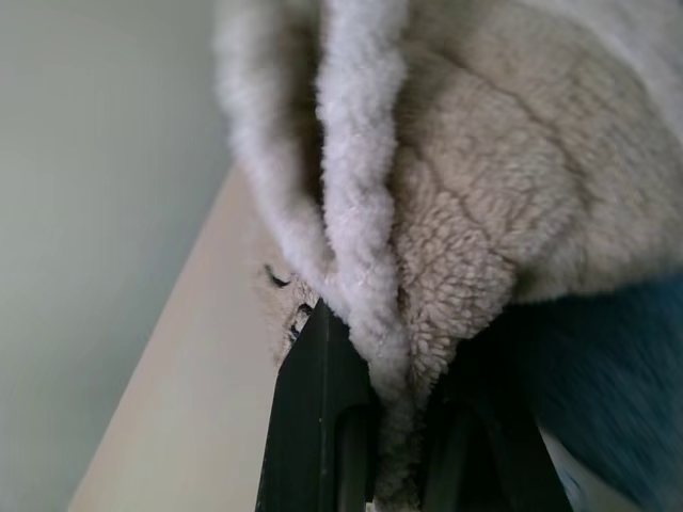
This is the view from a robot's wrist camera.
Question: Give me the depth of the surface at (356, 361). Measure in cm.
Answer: That's 6.2 centimeters.

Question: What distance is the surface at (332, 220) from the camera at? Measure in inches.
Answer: About 2.4 inches.

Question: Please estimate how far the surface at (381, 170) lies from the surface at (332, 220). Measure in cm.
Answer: About 1.0 centimeters.

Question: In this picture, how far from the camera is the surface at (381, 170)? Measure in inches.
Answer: Approximately 2.4 inches.

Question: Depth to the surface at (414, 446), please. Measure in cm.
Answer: Approximately 6.6 centimeters.

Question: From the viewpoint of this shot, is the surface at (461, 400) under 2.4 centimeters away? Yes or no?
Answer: No

